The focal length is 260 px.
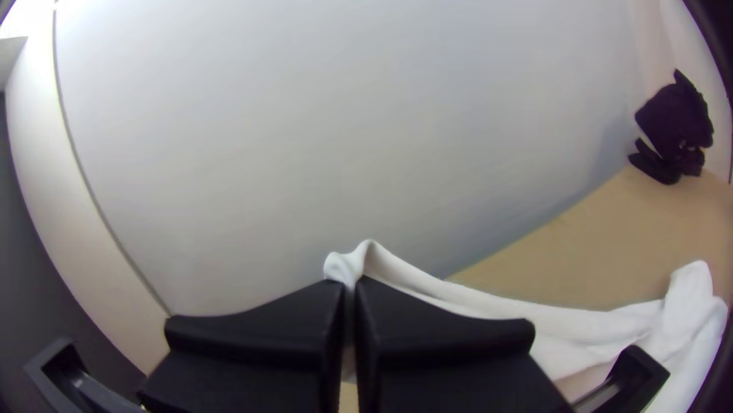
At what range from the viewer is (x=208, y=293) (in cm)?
56.4

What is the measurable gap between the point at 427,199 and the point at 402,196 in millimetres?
52

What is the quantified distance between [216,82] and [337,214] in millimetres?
343

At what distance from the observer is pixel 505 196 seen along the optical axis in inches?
20.64

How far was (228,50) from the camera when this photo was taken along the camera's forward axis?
375 millimetres

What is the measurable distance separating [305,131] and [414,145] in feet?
0.658

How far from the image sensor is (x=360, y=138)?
1.502 ft

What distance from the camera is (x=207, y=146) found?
0.439 m

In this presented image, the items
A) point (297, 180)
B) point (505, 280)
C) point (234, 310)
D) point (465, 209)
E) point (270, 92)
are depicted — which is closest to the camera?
point (505, 280)

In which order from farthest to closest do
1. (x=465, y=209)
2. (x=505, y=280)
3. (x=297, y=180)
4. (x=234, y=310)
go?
1. (x=234, y=310)
2. (x=465, y=209)
3. (x=297, y=180)
4. (x=505, y=280)

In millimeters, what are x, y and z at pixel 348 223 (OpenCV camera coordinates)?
(1, 24, 516)

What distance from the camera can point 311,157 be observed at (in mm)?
464

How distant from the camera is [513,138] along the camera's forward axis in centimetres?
47.4

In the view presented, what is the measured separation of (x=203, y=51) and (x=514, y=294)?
0.677 meters

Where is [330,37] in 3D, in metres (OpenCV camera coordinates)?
(-0.030, -0.300, 0.385)

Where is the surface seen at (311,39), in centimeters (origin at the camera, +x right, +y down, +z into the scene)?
(-6.3, -29.7, 38.3)

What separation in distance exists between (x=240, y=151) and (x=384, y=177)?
27.3 cm

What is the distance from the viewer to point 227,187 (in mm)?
472

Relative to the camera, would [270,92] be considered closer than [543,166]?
Yes

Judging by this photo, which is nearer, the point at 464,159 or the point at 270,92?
the point at 270,92

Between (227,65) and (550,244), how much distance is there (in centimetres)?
66.7

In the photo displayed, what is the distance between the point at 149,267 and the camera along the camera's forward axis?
1.745ft

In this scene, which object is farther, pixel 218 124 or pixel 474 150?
pixel 474 150
